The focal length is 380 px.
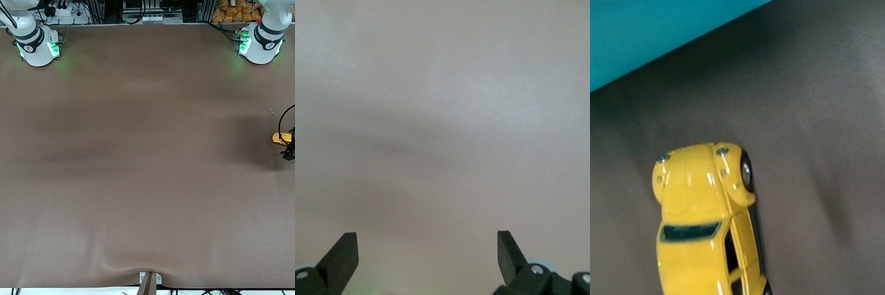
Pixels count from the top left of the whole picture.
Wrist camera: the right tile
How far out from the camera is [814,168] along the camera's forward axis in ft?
0.57

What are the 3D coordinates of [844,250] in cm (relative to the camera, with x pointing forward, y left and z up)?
(16.7, -4.8, -4.7)

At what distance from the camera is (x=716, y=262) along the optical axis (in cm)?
15.0

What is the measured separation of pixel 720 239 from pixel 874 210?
0.225 ft

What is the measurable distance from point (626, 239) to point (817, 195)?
10.8 cm

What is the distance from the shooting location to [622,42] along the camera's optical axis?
0.15 meters

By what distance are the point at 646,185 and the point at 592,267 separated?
0.208ft

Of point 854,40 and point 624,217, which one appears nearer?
point 854,40

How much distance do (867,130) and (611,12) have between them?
10.8 cm

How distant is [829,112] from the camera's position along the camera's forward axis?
6.74 inches

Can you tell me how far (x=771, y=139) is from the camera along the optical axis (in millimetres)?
181

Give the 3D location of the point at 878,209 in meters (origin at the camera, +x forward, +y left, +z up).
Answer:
(0.162, -0.062, -0.027)

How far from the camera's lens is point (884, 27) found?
0.520 feet

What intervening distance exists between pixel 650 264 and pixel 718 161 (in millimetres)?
84

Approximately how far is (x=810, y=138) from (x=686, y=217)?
0.214ft

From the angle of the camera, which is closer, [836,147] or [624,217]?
[836,147]

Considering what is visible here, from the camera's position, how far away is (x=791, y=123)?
0.582 feet

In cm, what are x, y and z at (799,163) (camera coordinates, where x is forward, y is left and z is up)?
(17.5, -2.9, -0.8)

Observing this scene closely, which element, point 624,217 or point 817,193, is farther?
point 624,217

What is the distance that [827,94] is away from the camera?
0.17m

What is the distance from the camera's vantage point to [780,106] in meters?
0.18
